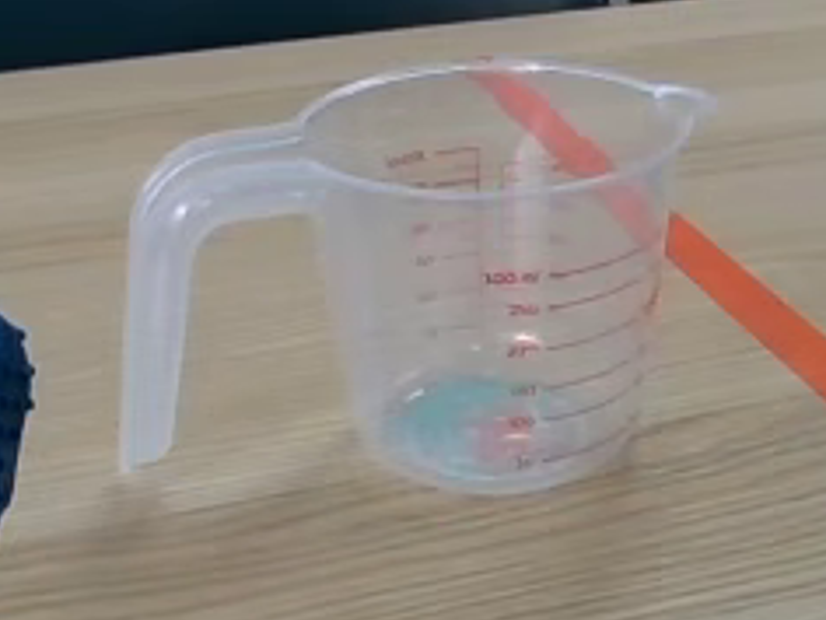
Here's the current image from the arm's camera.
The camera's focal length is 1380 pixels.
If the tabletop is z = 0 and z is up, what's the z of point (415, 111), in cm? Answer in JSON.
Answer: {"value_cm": 7.5}
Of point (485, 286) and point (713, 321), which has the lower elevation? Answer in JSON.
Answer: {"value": "point (713, 321)"}
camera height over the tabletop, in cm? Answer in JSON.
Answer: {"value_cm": 19.3}
